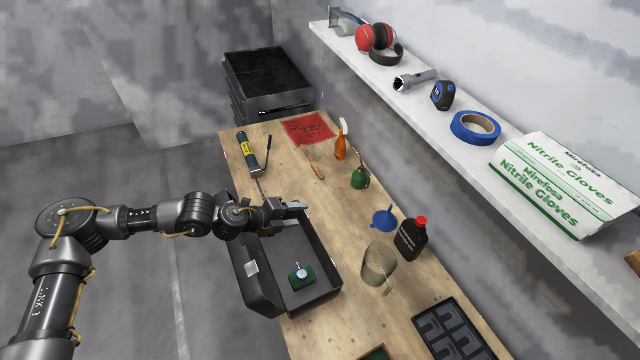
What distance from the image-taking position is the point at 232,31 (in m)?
2.293

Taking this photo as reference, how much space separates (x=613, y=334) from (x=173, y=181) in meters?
2.755

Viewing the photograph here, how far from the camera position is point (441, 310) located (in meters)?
1.017

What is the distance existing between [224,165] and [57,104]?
5.415 ft

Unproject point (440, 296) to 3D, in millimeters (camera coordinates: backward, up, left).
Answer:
(-1056, -441, -456)

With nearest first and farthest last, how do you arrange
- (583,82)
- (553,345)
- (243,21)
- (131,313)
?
1. (583,82)
2. (553,345)
3. (131,313)
4. (243,21)

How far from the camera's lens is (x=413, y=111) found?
75.3 centimetres

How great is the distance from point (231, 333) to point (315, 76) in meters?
1.720

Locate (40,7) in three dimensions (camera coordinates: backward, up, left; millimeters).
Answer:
(-2130, 1316, 2133)

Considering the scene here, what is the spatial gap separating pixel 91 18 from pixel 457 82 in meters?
2.348

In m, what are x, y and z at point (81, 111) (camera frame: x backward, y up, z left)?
(-2.744, 0.673, 2.344)

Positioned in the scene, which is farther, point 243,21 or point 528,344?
point 243,21

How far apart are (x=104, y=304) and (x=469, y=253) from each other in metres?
2.156

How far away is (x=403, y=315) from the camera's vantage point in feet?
3.292

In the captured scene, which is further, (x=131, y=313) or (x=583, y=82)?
(x=131, y=313)

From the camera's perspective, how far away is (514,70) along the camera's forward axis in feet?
2.279

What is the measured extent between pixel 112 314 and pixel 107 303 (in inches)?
3.58

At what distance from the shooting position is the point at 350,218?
1269mm

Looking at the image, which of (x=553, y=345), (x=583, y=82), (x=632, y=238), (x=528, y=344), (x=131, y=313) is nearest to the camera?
(x=632, y=238)

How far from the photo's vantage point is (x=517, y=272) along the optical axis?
33.27 inches

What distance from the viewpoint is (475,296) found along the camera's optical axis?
3.405ft

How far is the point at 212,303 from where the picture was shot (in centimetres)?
184.3

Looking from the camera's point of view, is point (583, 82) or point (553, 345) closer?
point (583, 82)
